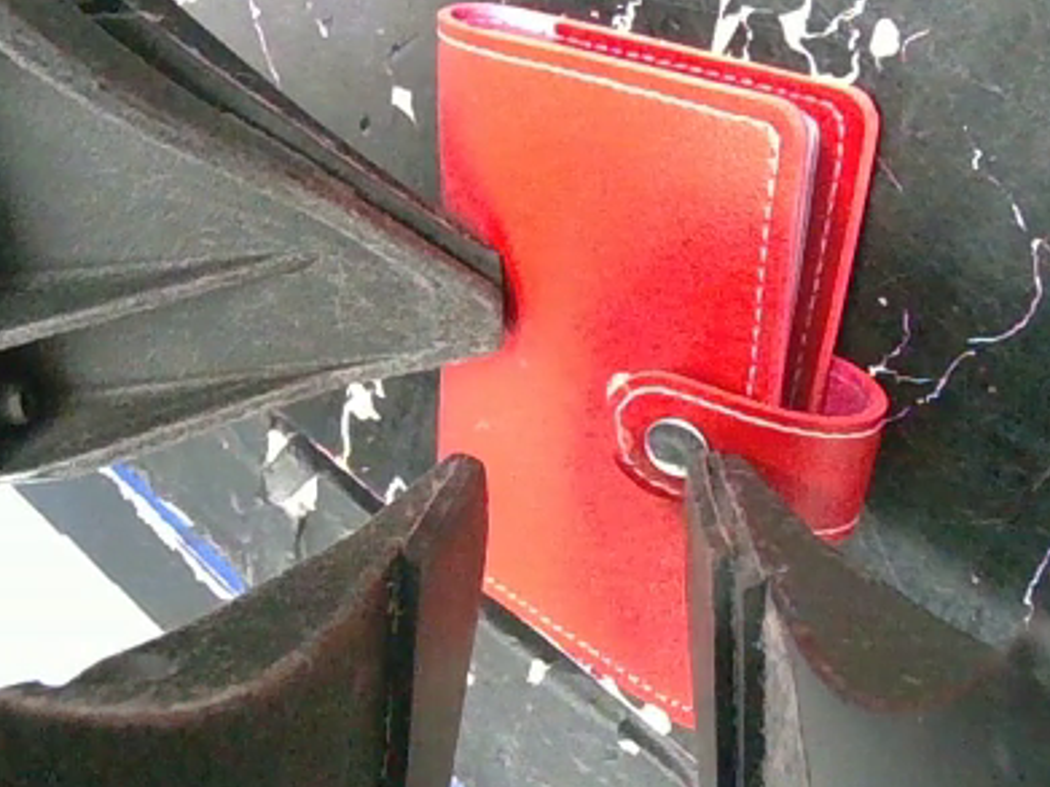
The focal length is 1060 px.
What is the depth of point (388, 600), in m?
0.09
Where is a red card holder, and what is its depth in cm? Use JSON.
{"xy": [667, 194], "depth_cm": 14.6}
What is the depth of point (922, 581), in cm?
16.8
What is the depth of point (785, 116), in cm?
13.0
